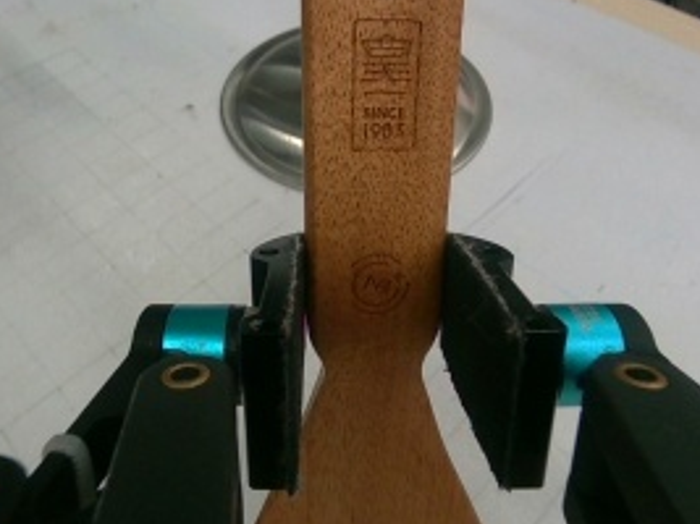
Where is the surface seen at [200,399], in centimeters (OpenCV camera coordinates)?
(-1.7, 1.6, 6.4)

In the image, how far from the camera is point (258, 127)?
0.976 feet

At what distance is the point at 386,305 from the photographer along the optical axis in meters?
0.10

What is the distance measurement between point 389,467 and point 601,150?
250 mm

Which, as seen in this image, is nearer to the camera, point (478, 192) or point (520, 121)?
point (478, 192)

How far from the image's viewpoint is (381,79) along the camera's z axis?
9.3 centimetres

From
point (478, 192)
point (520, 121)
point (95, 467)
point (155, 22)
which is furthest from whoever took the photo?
point (155, 22)

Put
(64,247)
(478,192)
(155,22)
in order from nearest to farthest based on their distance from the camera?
(64,247), (478,192), (155,22)

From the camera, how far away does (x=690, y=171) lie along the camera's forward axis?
0.957ft

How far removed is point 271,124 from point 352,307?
219mm

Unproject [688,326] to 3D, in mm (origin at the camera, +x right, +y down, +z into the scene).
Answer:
(138, 26, 241)

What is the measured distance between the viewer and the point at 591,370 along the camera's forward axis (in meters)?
0.07

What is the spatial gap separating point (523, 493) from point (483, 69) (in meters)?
0.24

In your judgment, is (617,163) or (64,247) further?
(617,163)

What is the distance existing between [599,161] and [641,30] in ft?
0.42

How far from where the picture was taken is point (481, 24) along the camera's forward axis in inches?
14.30

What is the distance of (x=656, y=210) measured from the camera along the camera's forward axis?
27.7cm

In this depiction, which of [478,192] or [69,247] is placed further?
[478,192]

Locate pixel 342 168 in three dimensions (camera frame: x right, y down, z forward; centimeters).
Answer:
(-0.1, -1.5, 9.3)

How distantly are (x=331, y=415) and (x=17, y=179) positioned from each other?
249 mm

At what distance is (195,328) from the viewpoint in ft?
0.26

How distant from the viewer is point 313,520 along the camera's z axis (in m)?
0.10
